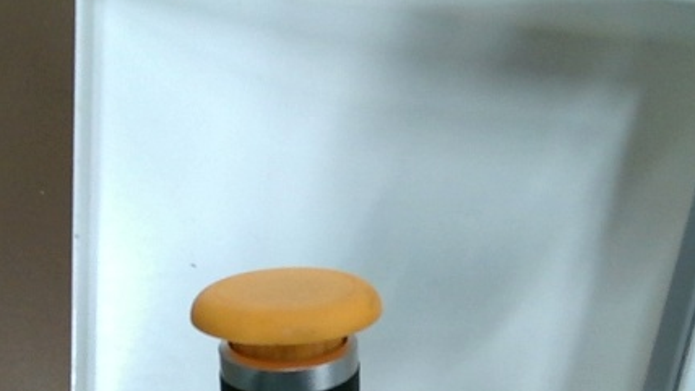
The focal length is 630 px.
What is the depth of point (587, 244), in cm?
21.3
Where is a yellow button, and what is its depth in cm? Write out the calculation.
Pixel: (304, 309)
Edges: (192, 313), (379, 313)
Apparent size = 379 - 192 = 187 px
True size ~ 3.7 cm
Distance = focal length * true size / apparent size = 630 * 3.7 / 187 = 12.5 cm
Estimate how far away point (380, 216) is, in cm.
21.6
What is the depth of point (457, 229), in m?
0.216
